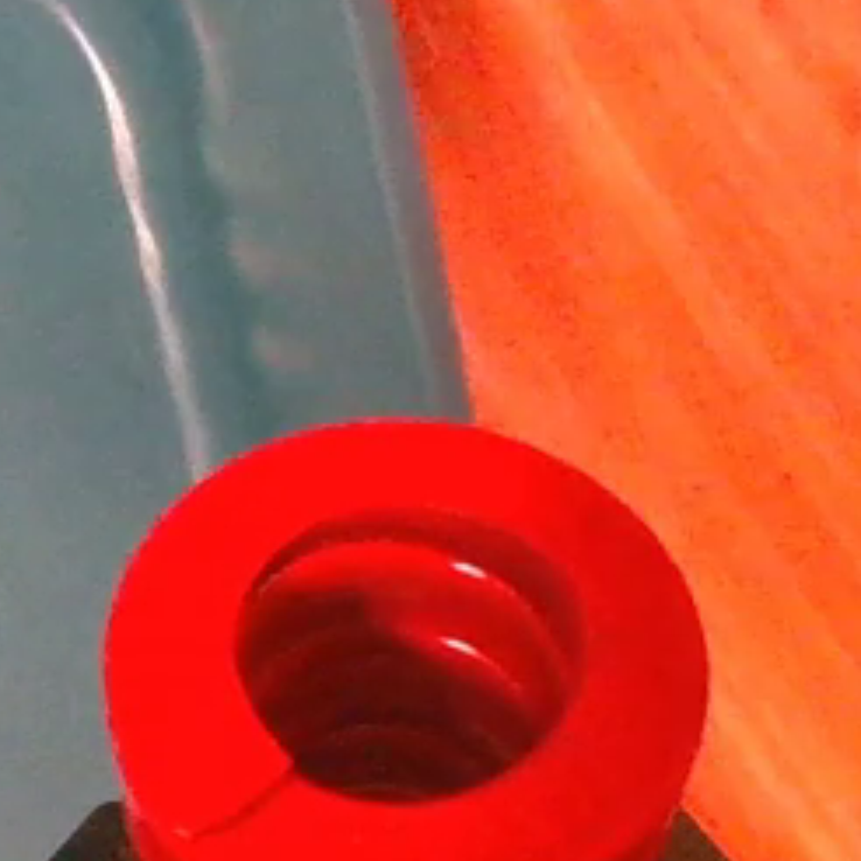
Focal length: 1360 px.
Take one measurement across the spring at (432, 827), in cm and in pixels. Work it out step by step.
Physical span: about 2.5 cm
Edge pixels: (131, 827), (666, 827)
Span in the image = 666 - 131 = 535 px
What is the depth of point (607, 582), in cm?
6.9
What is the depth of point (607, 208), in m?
0.245
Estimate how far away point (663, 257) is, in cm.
25.1
